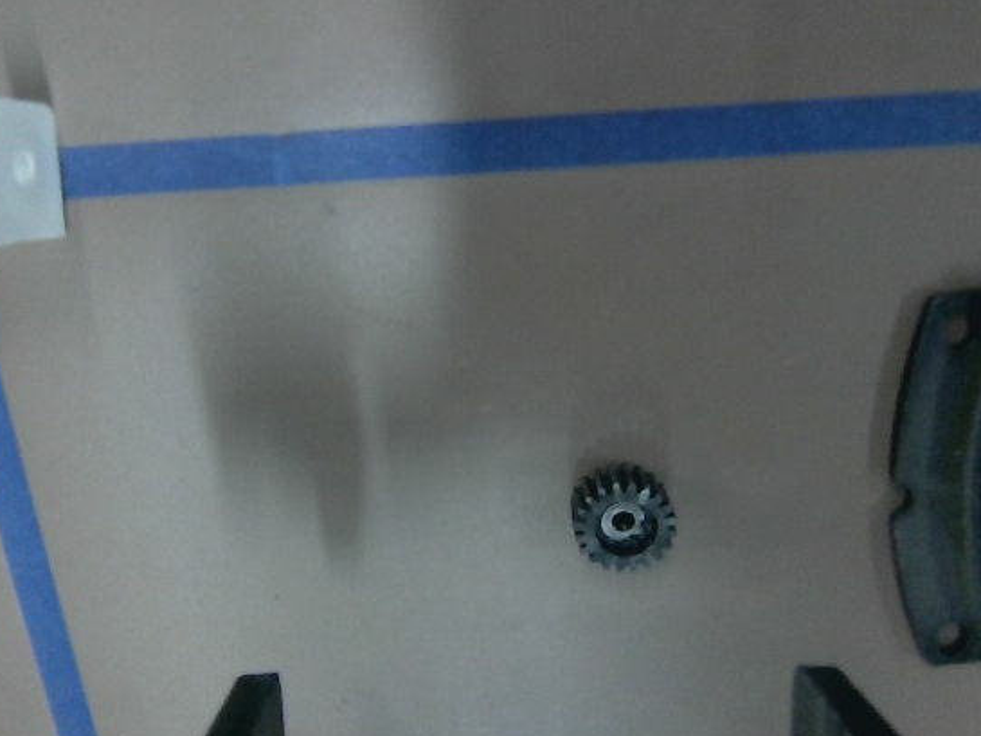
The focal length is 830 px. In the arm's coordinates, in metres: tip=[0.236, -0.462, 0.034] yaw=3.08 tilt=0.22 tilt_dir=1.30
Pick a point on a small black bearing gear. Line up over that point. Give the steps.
Small black bearing gear: pixel (620, 506)
Going straight down, the gripper lands at: (527, 590)
Offset right in the picture ≈ 0.020 m
Offset up in the picture ≈ 0.024 m
Picture right, in the arm's axes = (cos(yaw), sin(yaw)) = (cos(3.08), sin(3.08)) = (-0.998, 0.062)
Picture up, in the arm's axes = (-sin(yaw), cos(yaw)) = (-0.062, -0.998)
Move = offset right × picture right + offset up × picture up = 0.020 × (-0.998, 0.062) + 0.024 × (-0.062, -0.998) = (-0.021, -0.023) m
New position = tip + move = (0.236, -0.462) + (-0.021, -0.023) = (0.215, -0.485) m
Distance to move = √((-0.021)² + (-0.023)²) = 0.031 m
Lined up before moving (within 0.02 m)? 0.031 ≥ 0.02, so no
